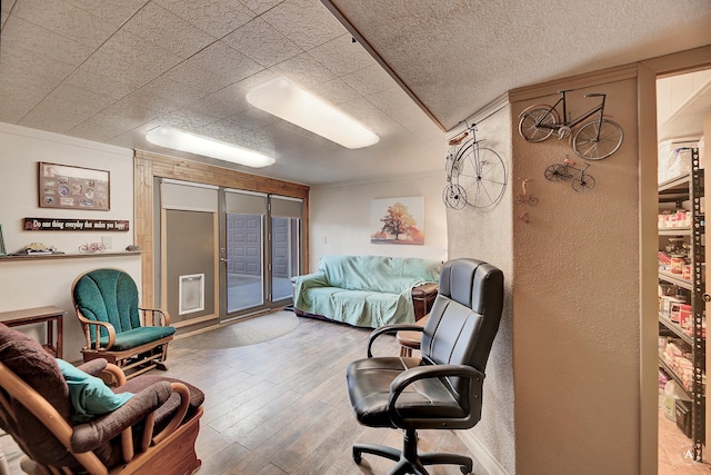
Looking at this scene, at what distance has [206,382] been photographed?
256cm

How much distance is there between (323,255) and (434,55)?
466 centimetres

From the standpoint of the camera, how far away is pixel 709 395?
1.51 m

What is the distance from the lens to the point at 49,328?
2525 millimetres

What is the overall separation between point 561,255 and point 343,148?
7.86 feet

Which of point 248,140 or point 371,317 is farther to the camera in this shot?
point 371,317

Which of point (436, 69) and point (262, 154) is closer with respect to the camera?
point (436, 69)

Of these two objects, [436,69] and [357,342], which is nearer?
[436,69]

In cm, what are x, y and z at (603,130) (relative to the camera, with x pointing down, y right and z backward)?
(-50, 116, -129)

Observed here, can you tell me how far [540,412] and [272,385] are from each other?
2072mm

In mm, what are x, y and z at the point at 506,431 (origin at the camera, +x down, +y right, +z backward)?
(1029, 801, -1474)

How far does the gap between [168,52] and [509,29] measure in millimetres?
1666

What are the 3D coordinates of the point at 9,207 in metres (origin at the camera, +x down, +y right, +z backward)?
(-0.27, -3.11, -2.48)

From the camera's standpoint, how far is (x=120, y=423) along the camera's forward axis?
1.12m

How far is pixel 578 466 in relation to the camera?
131 cm

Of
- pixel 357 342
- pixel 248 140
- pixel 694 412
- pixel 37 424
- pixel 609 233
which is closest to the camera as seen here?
pixel 37 424

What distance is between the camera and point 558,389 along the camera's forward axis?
1.35 metres

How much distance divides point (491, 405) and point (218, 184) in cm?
416

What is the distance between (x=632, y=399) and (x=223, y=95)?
2.85 meters

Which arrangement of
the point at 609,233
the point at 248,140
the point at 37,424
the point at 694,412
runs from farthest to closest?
1. the point at 248,140
2. the point at 694,412
3. the point at 609,233
4. the point at 37,424

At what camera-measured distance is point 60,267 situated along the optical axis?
2.74m

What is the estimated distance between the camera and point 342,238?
5422 mm

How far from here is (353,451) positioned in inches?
66.0
